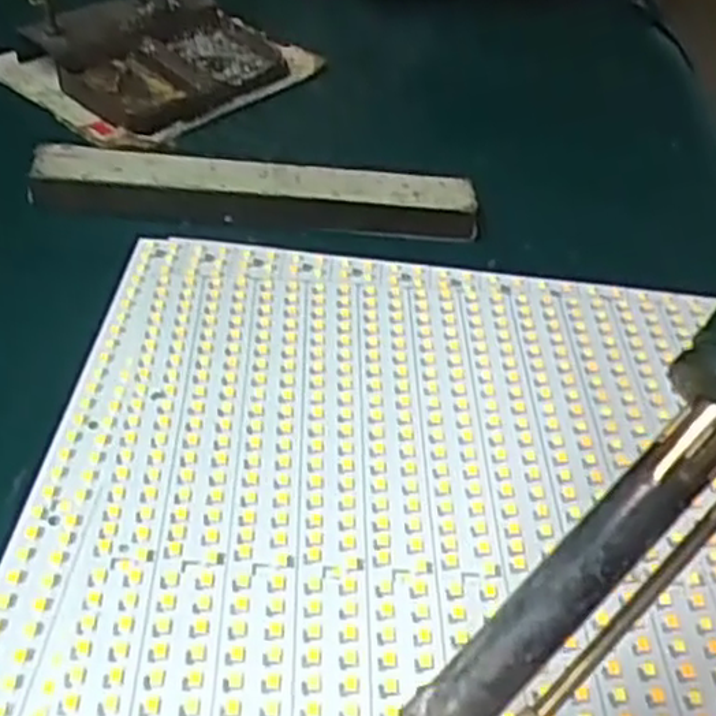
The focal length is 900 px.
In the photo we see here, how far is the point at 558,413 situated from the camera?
0.282 m

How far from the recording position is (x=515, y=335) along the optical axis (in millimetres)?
308

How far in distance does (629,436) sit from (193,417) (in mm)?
133

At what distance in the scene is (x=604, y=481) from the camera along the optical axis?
26.5cm

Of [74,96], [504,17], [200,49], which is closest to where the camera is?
[74,96]

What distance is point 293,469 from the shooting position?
257 mm

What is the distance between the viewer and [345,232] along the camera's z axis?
408 mm

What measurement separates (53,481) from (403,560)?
9.9cm

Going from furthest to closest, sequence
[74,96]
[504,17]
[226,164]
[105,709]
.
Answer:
[504,17] > [74,96] > [226,164] > [105,709]

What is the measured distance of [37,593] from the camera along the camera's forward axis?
222mm

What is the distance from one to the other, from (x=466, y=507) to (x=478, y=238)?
187mm

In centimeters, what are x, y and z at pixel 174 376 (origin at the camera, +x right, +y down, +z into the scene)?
(-5.8, 0.6, 27.9)

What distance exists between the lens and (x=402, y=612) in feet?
0.742

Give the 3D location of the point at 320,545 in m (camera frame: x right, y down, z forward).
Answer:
(-0.010, 0.050, 0.238)

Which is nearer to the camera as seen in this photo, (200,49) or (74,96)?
(74,96)

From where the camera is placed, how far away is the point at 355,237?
1.345ft

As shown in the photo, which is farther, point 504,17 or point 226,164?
point 504,17

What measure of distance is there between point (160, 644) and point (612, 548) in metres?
0.110

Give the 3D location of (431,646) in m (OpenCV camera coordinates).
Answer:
(0.018, 0.070, 0.220)

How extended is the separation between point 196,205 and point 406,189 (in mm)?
95

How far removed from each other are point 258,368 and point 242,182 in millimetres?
143

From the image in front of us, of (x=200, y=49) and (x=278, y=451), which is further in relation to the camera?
(x=200, y=49)

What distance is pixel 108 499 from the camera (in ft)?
0.798
